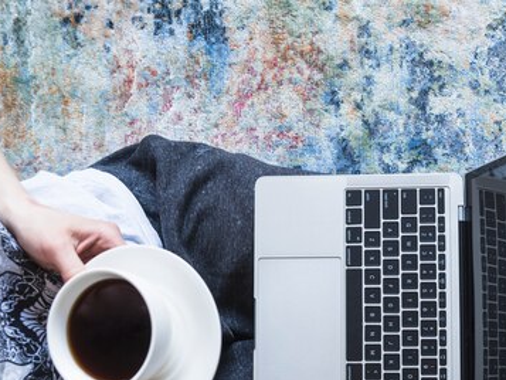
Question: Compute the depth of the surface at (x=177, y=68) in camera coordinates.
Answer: Close to 124.7 cm.

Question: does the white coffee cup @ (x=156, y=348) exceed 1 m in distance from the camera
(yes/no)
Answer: No.

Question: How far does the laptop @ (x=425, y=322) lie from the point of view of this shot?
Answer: It's roughly 100.5 cm from the lens.

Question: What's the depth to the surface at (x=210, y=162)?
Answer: I'd estimate 106.1 cm.

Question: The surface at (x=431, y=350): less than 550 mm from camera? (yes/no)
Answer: No.

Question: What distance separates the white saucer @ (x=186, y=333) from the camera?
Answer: About 88.6 cm from the camera.

